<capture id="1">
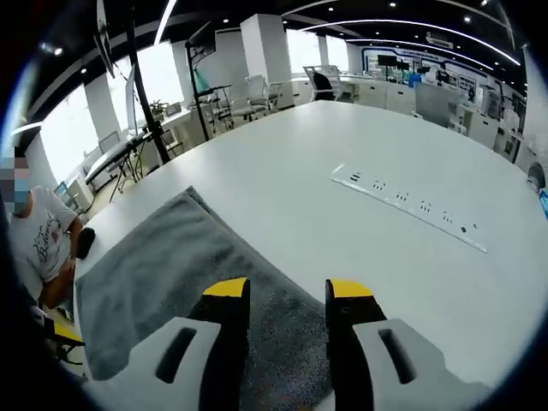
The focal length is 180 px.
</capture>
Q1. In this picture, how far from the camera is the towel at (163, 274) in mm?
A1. ~179 mm.

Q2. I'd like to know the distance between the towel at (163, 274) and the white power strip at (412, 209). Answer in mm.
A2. ~346 mm.

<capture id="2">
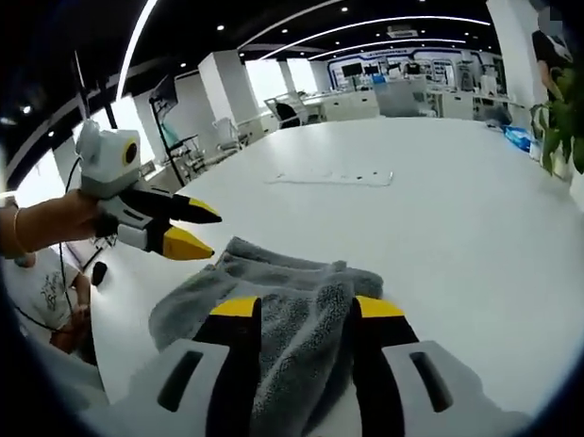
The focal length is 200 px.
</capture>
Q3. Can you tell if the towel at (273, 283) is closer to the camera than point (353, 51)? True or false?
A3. True.

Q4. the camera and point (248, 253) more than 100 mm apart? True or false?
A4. True.

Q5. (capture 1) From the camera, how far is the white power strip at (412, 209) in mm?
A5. ~209 mm.

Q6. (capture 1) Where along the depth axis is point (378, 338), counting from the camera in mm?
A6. ~46 mm.

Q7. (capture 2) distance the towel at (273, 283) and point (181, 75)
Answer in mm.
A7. ~5703 mm.

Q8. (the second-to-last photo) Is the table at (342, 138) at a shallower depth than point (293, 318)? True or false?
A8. False.

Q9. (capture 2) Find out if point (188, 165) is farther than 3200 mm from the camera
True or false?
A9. False.

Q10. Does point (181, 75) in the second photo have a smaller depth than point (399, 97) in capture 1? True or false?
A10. False.

